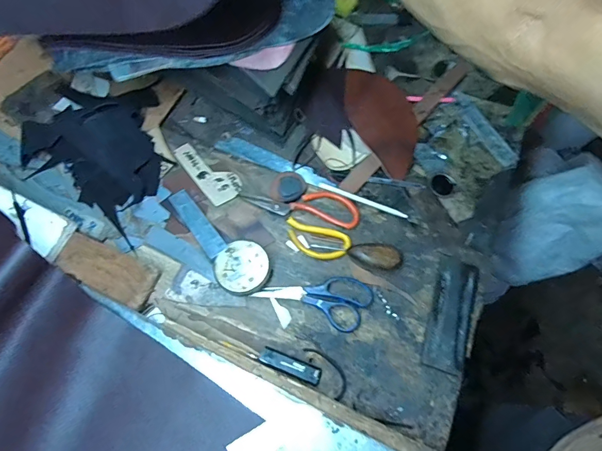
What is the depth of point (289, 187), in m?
0.576
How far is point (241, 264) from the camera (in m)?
0.521
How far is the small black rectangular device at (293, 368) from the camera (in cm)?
49.4
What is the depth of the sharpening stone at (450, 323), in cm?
50.9
